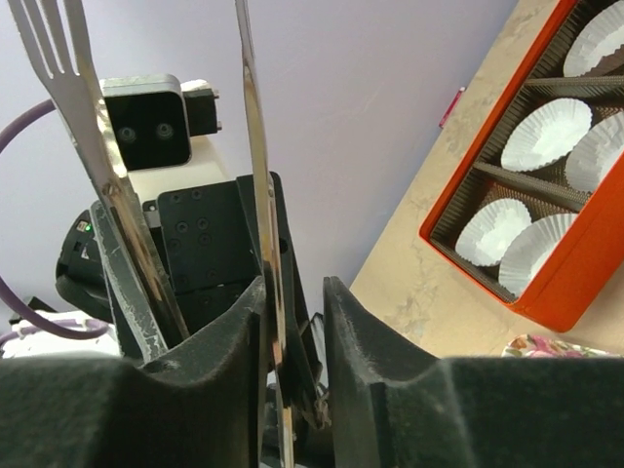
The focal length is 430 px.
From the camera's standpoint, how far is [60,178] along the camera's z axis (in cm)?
67.5

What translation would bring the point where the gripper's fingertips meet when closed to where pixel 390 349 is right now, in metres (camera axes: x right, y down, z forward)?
(0.021, 0.005, -0.068)

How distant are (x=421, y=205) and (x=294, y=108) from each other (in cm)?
25.7

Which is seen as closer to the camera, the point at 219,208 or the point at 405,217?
the point at 219,208

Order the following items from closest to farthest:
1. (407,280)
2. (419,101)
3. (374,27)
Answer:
(407,280) < (374,27) < (419,101)

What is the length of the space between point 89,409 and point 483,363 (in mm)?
31

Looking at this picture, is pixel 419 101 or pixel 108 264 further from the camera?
pixel 419 101

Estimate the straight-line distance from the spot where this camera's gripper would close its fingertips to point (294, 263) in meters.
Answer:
0.053

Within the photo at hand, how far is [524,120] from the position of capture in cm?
49.0

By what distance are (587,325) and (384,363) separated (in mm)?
349

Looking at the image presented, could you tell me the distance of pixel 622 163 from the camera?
0.314 m

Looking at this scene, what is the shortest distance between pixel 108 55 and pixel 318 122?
1.100 ft

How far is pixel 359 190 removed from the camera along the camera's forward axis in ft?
2.505

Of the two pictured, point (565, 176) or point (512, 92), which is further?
point (512, 92)

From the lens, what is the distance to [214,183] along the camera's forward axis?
210mm

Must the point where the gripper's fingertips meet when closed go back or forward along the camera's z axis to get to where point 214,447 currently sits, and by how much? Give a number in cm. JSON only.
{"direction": "back", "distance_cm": 8.9}

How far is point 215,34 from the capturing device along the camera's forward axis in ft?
2.098

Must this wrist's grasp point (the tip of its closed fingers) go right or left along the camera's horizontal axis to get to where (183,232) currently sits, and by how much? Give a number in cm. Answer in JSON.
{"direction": "left", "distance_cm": 5.6}

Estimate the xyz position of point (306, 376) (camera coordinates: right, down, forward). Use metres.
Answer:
(-0.002, 0.048, 0.141)

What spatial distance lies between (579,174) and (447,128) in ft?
1.067

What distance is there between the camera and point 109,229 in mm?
180

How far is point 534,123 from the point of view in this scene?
1.548ft

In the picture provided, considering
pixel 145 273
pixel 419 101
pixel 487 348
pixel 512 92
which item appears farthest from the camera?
pixel 419 101

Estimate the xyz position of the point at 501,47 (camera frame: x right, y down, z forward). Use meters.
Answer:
(0.287, -0.282, 0.647)

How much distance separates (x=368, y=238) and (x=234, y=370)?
2.406 ft

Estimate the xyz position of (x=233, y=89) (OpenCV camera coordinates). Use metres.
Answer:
(-0.125, -0.229, 0.669)

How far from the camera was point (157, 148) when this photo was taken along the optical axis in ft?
0.710
